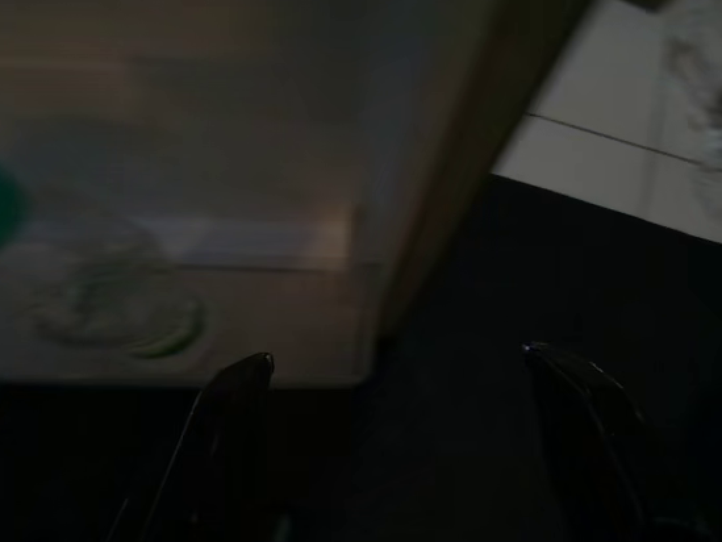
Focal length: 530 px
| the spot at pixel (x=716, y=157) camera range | 530 millimetres. |
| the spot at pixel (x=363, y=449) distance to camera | 432 millimetres. |
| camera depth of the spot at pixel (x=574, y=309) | 482 millimetres. |
